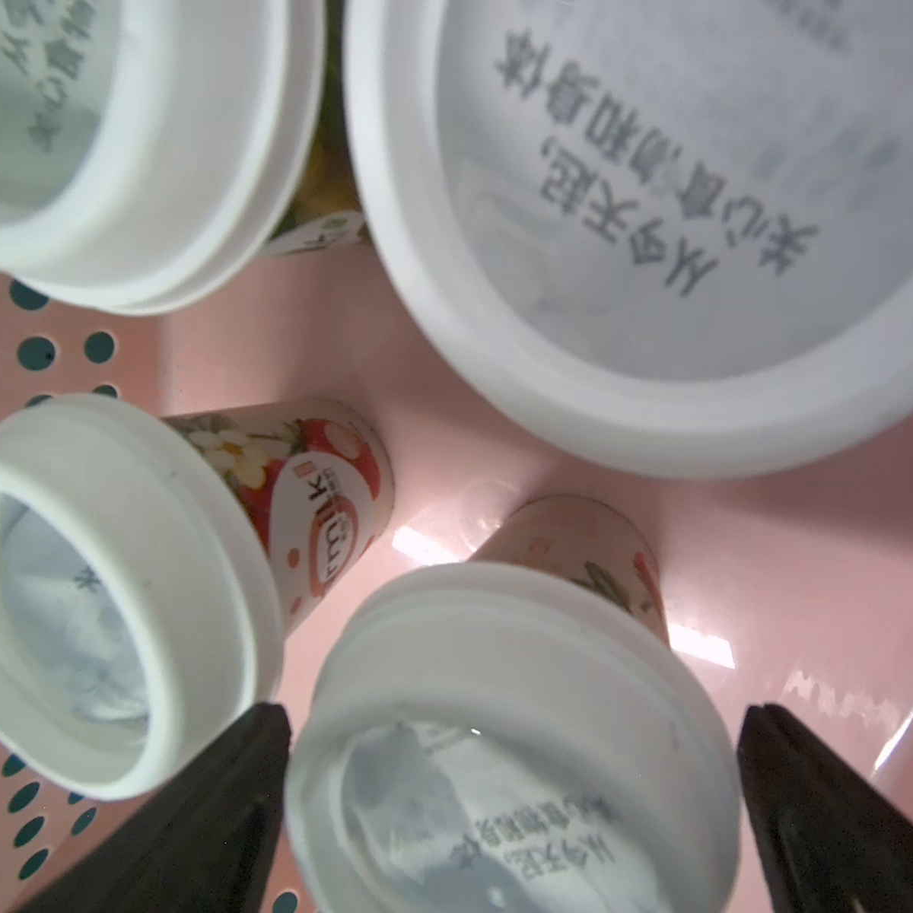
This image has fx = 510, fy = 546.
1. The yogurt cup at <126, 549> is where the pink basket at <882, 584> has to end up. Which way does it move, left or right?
left
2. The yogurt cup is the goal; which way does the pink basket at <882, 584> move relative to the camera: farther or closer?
closer
